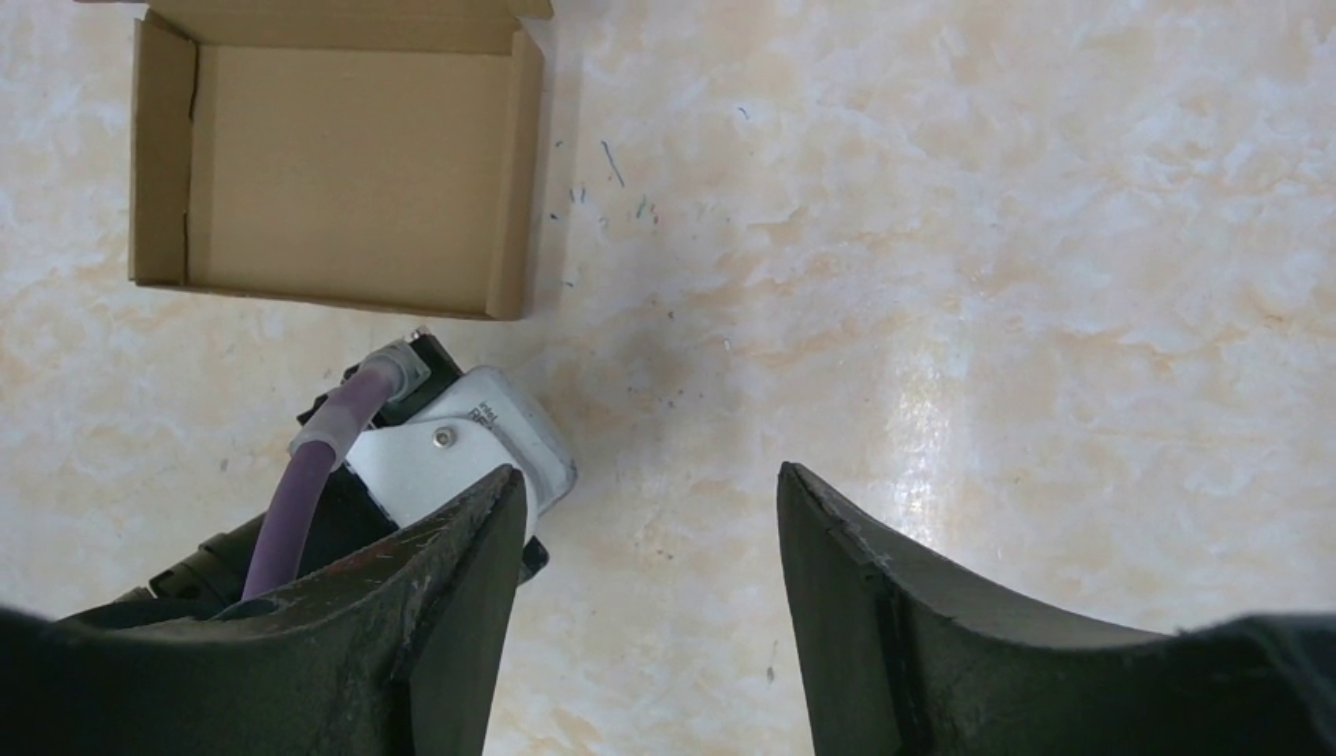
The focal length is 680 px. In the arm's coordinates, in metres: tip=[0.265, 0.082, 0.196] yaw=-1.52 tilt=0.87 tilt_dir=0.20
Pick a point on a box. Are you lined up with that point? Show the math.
Box: pixel (336, 140)
Spot straight below the gripper: (723, 421)
Gap right in the image: about -0.201 m
Gap up in the image: about 0.143 m
Image right, in the arm's axes = (cos(yaw), sin(yaw)) = (cos(-1.52), sin(-1.52)) = (0.051, -0.999)
Image up, in the arm's axes = (-sin(yaw), cos(yaw)) = (0.999, 0.051)
Move = gap right * image right + gap up * image up = -0.201 * (0.051, -0.999) + 0.143 * (0.999, 0.051) = (0.133, 0.208) m
New position = tip + move = (0.265, 0.082) + (0.133, 0.208) = (0.398, 0.290) m
Length of the move = sqrt(0.133^2 + 0.208^2) = 0.247 m
Lined up (within 0.02 m)? 0.247 >= 0.02, so no
